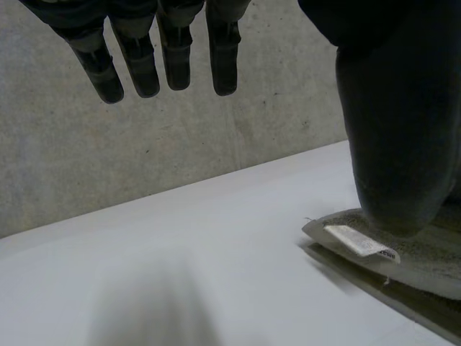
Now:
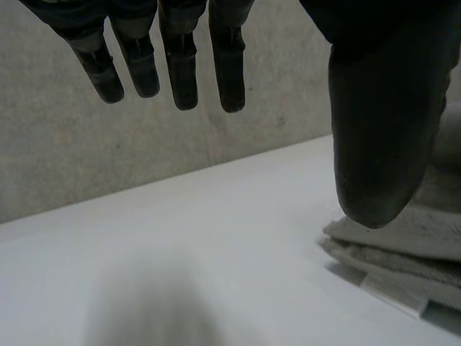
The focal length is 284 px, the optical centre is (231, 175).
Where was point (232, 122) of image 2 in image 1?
[257, 127]
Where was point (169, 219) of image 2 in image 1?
[205, 220]
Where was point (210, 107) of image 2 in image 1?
[237, 114]
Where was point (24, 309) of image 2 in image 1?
[79, 303]
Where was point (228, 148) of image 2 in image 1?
[254, 152]
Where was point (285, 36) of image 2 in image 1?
[309, 41]
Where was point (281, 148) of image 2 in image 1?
[306, 152]
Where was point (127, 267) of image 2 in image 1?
[173, 265]
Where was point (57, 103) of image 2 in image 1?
[91, 110]
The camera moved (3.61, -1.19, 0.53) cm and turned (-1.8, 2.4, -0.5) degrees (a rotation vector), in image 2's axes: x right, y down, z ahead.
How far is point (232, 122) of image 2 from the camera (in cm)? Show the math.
Same point in image 1: (257, 127)
Lens distortion: small
Without the rotation = (257, 127) rotated by (1.8, -2.4, 0.5) degrees = (246, 118)
Disparity in x = 246 − 232 = 14 px
Pixels from centre = 246 − 231 = 15 px
Depth = (focal length × move right − pixels from centre × move ahead) ÷ disparity = (284 × 3.61 − 15 × 0.53) ÷ 14 = (1025.24 − 7.95) ÷ 14 = 1017.29 ÷ 14 = 72.7 cm
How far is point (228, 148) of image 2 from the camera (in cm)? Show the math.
Same point in image 1: (254, 152)
Lens distortion: small
Without the rotation = (254, 152) rotated by (1.8, -2.4, 0.5) degrees = (242, 143)
Disparity in x = 242 − 228 = 14 px
Pixels from centre = 242 − 231 = 11 px
Depth = (focal length × move right − pixels from centre × move ahead) ÷ disparity = (284 × 3.61 − 11 × 0.53) ÷ 14 = (1025.24 − 5.83) ÷ 14 = 1019.41 ÷ 14 = 72.8 cm
